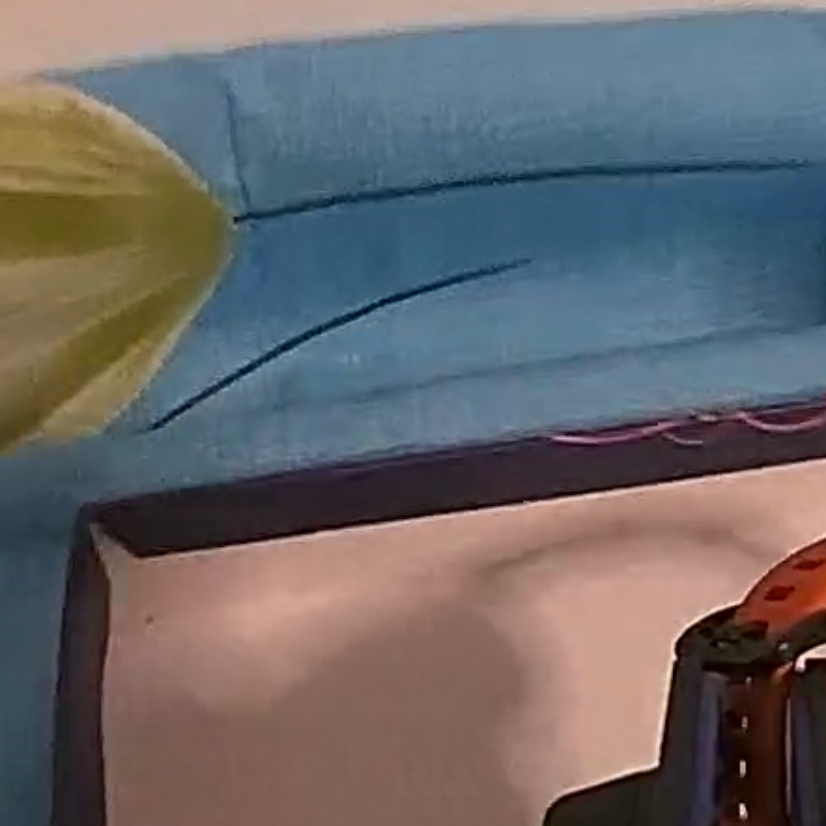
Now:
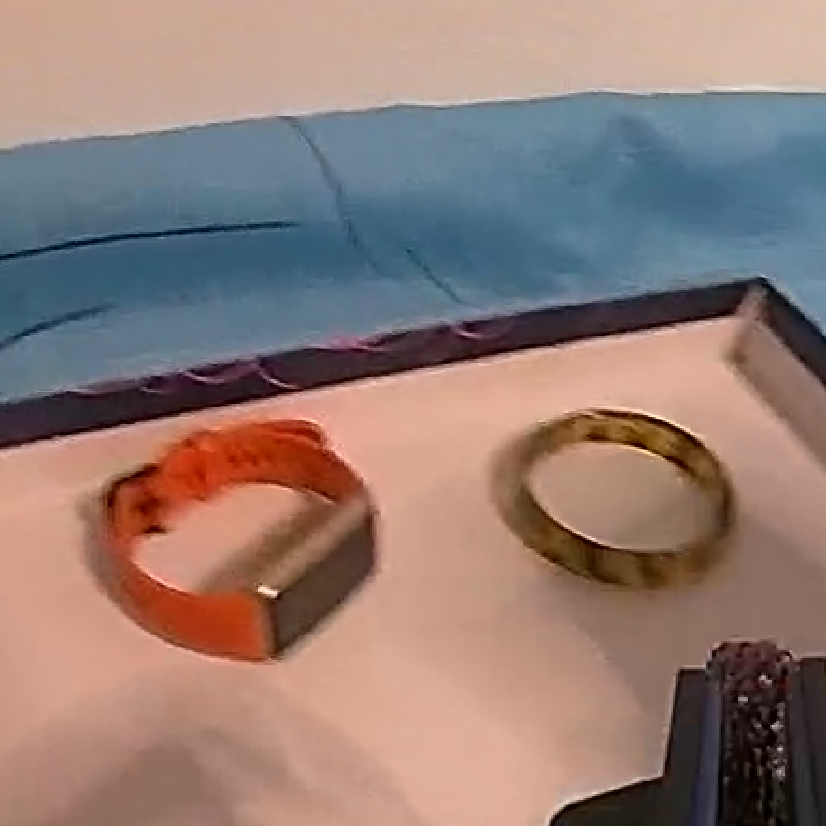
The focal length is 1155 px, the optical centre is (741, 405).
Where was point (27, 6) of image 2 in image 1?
out of view
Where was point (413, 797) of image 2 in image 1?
out of view
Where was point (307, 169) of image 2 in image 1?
out of view
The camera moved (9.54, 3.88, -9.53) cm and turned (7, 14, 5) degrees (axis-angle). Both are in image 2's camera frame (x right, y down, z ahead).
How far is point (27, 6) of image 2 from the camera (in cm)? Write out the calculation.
In image 1: out of view, so can't triangulate
Depth ≈ 28.7 cm
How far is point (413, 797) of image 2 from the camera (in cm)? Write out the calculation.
In image 1: out of view, so can't triangulate
Depth ≈ 23.0 cm
